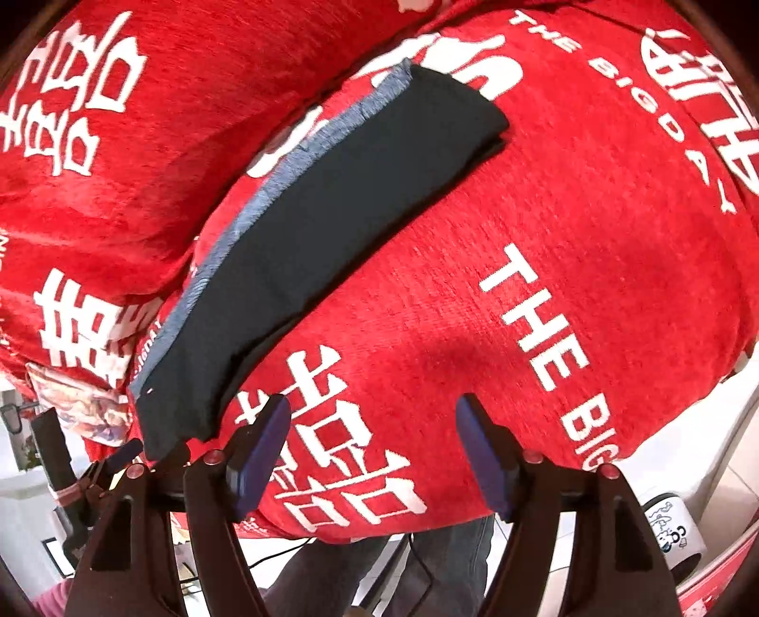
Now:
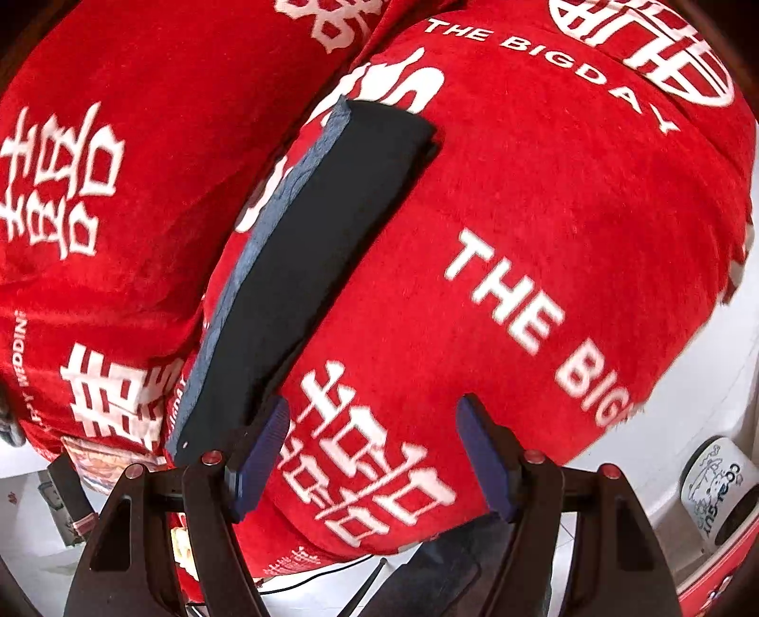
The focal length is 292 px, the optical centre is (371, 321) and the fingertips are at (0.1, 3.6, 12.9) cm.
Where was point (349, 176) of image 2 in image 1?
[394, 146]
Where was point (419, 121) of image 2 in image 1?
[492, 109]
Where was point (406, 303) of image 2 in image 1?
[427, 305]
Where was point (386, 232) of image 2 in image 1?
[423, 221]
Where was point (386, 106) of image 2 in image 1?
[456, 82]
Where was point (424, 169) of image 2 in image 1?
[482, 164]
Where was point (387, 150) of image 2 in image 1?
[446, 130]
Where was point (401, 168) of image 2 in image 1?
[458, 154]
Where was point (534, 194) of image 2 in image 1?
[592, 231]
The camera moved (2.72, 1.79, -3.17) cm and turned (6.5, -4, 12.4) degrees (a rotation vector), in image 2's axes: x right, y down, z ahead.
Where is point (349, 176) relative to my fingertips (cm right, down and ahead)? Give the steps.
Match in image 1: (394, 146)
Lens distortion: noticeable, but triangulation still works here
With the camera's turn undone = (394, 146) rotated by (-6.5, 4, -12.4) degrees = (380, 185)
Shift in x = 380 - 349 = 31 px
Pixels from centre = 380 - 371 = 9 px
Depth = (focal length * move right - pixels from centre * move ahead) / shift = (292 * 2.72 - 9 * (-3.17)) / 31 = (794.24 - (-28.53)) / 31 = 822.77 / 31 = 26.5 cm
Right of the camera: about -2.2 cm
Down from the camera: about -14.4 cm
Offset = (right, down, depth) - fingertips = (-2.2, -14.4, 26.5) - (0.1, 3.6, 12.9) = (-2.3, -18.0, 13.6) cm
Between the fingers? no
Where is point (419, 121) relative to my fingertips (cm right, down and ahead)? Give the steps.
Match in image 1: (492, 109)
Lens distortion: too large to triangulate
Depth by eye: about 20.4 cm
Right of the camera: about 4.1 cm
Down from the camera: about -17.1 cm
Offset = (right, down, depth) - fingertips = (4.1, -17.1, 20.4) - (0.1, 3.6, 12.9) = (4.0, -20.7, 7.5) cm
Between the fingers? no
